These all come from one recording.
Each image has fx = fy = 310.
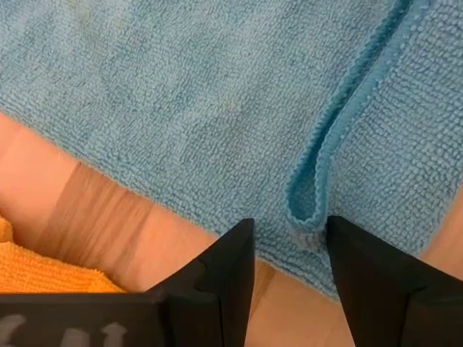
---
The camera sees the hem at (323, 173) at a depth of 0.113 meters.
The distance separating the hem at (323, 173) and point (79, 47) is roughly 0.137 meters.
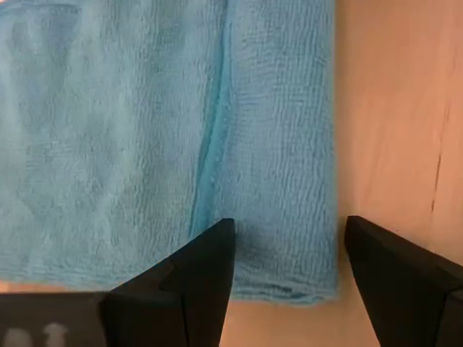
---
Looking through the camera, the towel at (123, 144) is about 0.147 meters away.
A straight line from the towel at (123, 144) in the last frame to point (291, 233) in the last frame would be 0.086 meters long.
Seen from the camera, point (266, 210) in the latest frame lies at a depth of 0.117 meters.
